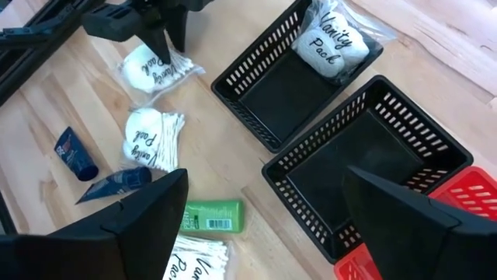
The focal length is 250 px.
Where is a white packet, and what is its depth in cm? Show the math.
Location: (154, 77)
Edges: (143, 44), (170, 89)
Span in pixels = √((170 - 143)² + (89 - 44)²) = 52 px
True span ≈ 7.0 cm
Distance from the camera = focal length · true span / span in pixels = 250 · 7.0 / 52 = 33.7 cm
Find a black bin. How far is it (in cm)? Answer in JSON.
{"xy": [378, 135], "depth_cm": 28.4}
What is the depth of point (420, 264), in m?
0.069
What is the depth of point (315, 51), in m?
0.280
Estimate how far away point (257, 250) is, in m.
0.297
